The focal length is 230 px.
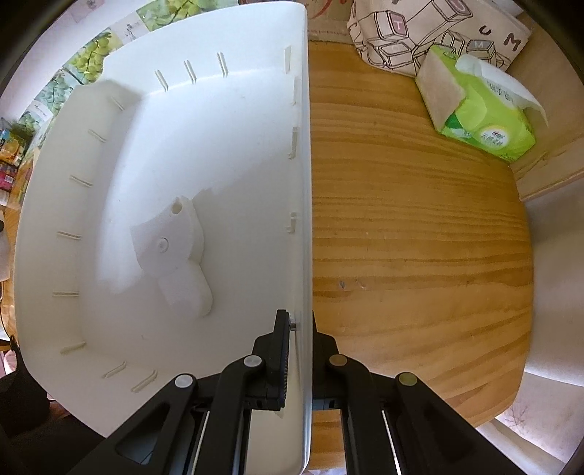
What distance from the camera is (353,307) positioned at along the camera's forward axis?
0.854ft

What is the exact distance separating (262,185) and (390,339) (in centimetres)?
23.6

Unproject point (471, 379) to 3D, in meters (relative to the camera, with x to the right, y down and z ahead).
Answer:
(0.282, 0.199, 0.239)

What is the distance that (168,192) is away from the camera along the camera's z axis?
233mm

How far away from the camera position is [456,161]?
0.956 feet

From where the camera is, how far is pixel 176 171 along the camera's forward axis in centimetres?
23.5

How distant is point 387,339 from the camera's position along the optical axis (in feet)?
0.83

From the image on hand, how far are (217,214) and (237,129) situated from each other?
4.36 inches

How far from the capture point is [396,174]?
0.938 ft

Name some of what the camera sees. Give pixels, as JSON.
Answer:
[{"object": "printed cloth bag", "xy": [438, 33]}, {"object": "white storage bin", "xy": [164, 164]}, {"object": "green tissue pack", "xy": [481, 109]}]

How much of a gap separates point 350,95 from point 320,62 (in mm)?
109

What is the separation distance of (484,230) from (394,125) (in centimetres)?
22.5

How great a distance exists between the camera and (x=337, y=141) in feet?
0.95

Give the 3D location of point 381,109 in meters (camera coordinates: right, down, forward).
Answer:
(0.145, -0.241, 0.302)

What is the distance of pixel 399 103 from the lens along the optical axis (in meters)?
0.31
